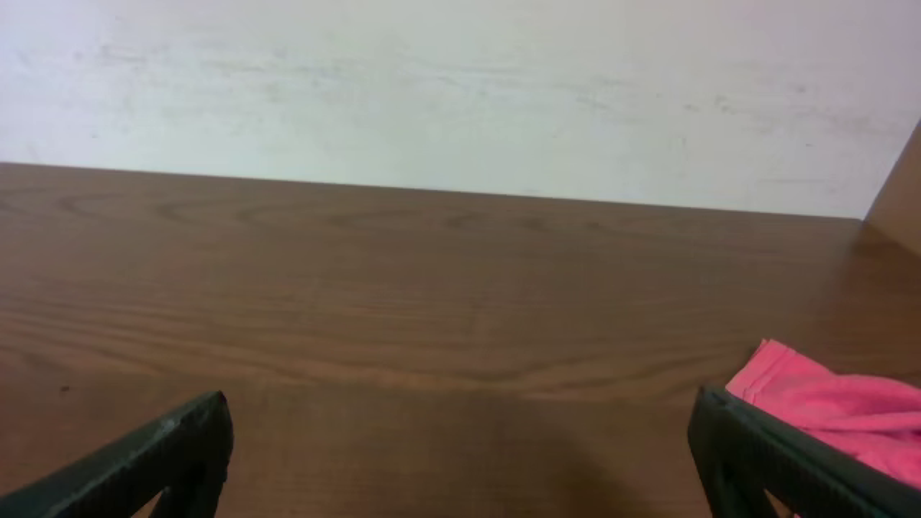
[request] How far do I shift left or right to line up with the garment at (855, 410)?
[reply] 259 millimetres right.
[request] The garment at (855, 410): how far in front of the fingers, along the direction the hand points?
[reply] The garment at (855, 410) is 163 millimetres ahead.
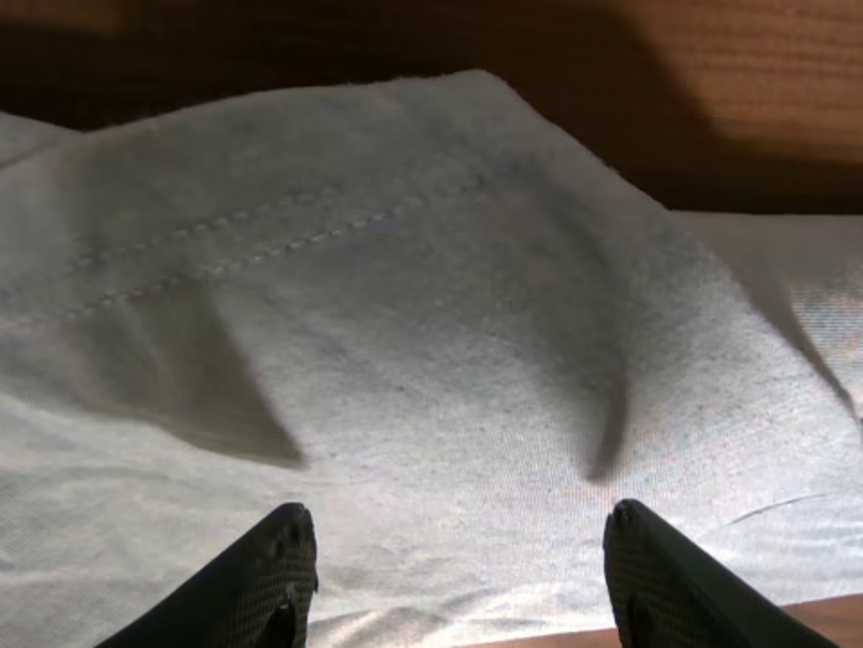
[request] How far do I shift left or right to line up with the garment at (326, 297)?
[reply] 24 millimetres left.
[request] The garment at (326, 297): how far in front of the fingers, along the direction the hand points?
[reply] The garment at (326, 297) is 26 millimetres ahead.
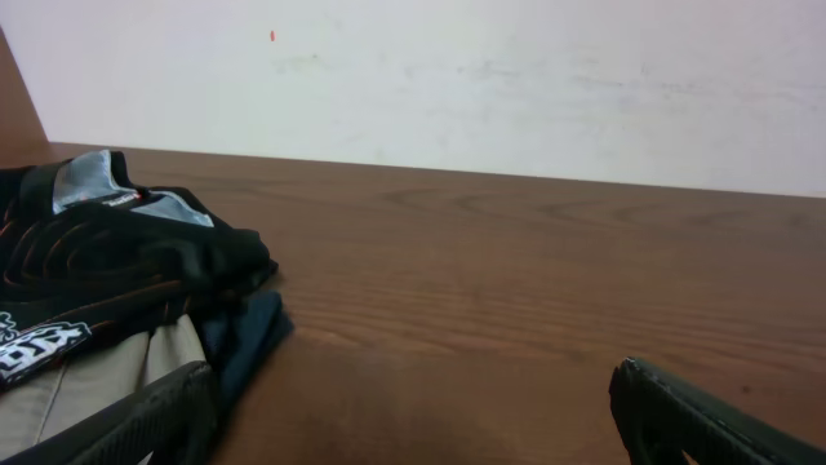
[request] How far do I shift left or right to line up with the garment at (121, 257)?
[reply] 172 millimetres left.
[request] The garment at (121, 257): how far in front of the fingers, along the direction the hand points?
[reply] The garment at (121, 257) is 142 millimetres ahead.
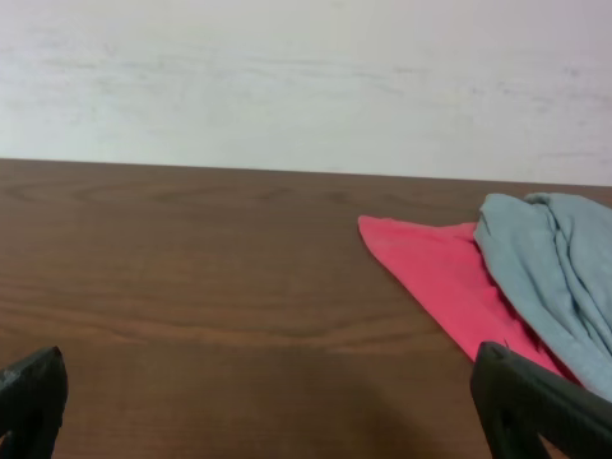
[request] How far do I shift left or right to line up with the garment at (582, 265)?
[reply] 278 millimetres right.
[request] The garment at (582, 265): how far in front of the fingers, along the direction the hand points?
[reply] The garment at (582, 265) is 245 millimetres ahead.
